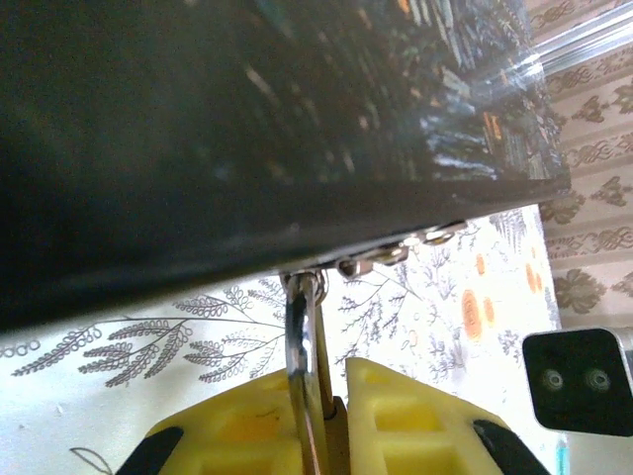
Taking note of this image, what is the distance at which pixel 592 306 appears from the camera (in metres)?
0.563

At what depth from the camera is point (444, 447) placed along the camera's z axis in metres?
0.058

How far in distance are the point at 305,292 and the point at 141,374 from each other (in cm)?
6.2

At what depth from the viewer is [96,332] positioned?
0.093 m

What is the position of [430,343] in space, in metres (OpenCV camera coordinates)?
(0.065, 0.062, 0.225)

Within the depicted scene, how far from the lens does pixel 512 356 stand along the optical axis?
341 millimetres

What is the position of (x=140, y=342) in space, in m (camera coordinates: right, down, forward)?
(-0.047, 0.027, 0.100)

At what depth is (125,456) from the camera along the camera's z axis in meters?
0.092

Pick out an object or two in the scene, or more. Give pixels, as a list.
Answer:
- metal latch (396, 255)

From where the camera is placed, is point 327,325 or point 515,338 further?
point 515,338

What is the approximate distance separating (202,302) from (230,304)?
10 mm

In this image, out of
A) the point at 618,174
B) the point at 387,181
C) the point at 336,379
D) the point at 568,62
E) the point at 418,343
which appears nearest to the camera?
the point at 387,181

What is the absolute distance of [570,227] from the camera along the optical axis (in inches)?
23.72

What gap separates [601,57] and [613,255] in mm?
324

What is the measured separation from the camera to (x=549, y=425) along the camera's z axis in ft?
0.550

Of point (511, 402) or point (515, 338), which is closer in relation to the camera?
point (511, 402)

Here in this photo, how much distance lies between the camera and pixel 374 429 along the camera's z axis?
6.2 cm

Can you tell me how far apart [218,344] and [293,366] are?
0.209ft
